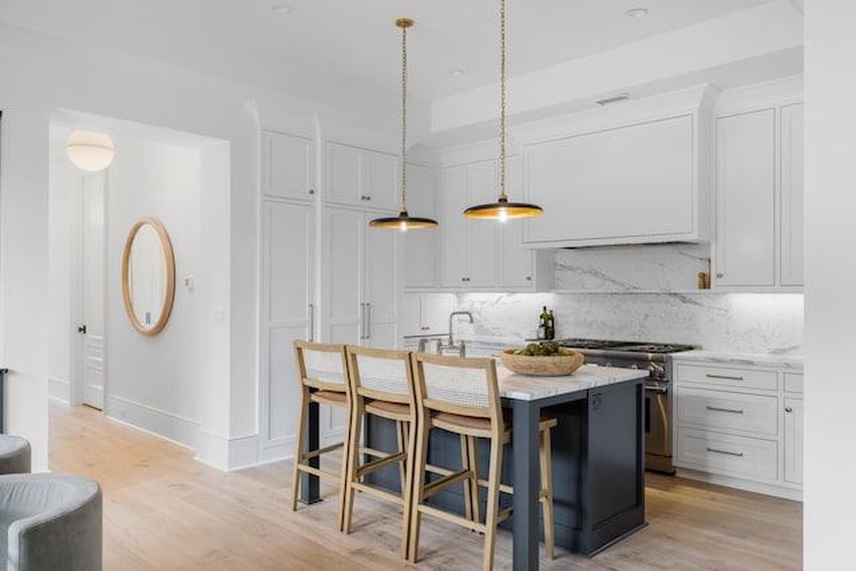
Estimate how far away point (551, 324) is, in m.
5.473
